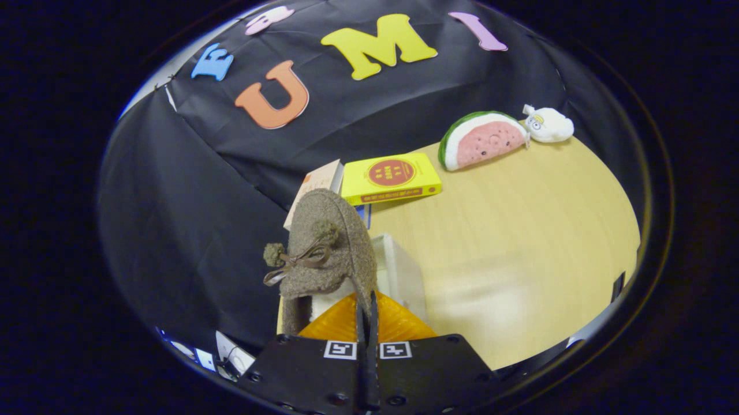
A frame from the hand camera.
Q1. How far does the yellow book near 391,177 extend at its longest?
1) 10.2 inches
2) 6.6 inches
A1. 1) 10.2 inches

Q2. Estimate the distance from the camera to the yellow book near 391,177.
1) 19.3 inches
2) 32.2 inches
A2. 1) 19.3 inches

